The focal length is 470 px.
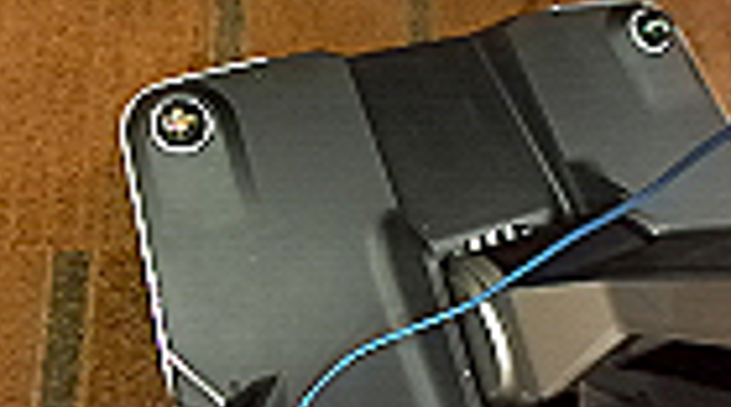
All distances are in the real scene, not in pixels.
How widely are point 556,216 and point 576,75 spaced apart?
0.544ft

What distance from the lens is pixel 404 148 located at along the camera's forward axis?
0.489 meters

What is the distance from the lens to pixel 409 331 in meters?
0.397

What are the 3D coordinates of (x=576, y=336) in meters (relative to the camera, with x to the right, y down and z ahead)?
(0.126, 0.080, 0.288)

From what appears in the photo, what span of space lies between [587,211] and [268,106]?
0.330m

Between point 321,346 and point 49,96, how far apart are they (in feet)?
1.851

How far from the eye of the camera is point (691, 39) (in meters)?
0.966

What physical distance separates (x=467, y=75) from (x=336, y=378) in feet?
1.160

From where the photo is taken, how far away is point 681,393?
24.9cm

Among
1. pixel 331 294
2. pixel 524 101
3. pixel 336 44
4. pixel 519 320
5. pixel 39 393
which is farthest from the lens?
pixel 336 44

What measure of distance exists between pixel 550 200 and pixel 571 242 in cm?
13.0

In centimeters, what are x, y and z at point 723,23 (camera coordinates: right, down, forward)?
(74.2, -37.5, 99.1)

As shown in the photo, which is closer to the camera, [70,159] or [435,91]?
[435,91]

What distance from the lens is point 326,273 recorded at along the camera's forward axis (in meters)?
0.411

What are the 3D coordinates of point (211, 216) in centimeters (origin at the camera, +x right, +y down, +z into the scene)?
(-13.5, 1.1, 41.2)

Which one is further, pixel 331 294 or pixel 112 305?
pixel 112 305

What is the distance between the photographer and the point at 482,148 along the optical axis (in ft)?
1.649

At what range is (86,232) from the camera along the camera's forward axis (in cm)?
64.8

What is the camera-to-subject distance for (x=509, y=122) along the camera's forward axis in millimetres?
521

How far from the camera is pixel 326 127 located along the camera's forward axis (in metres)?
0.450

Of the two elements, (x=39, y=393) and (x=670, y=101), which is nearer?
(x=670, y=101)

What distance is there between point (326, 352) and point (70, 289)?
0.439m

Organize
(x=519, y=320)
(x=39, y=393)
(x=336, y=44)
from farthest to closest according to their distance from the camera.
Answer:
(x=336, y=44), (x=39, y=393), (x=519, y=320)
